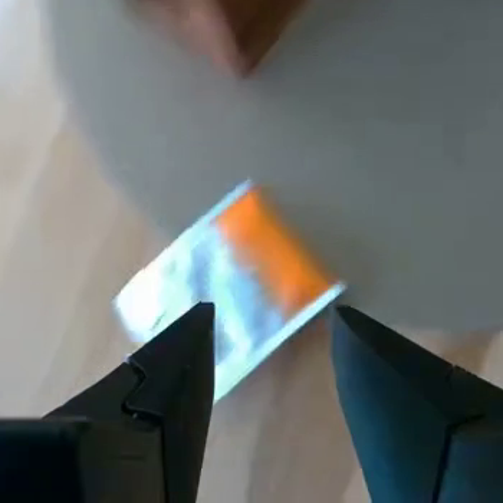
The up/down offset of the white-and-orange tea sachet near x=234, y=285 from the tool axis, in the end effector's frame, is 0.029 metres down.
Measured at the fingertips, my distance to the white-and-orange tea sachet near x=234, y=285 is 0.095 metres.
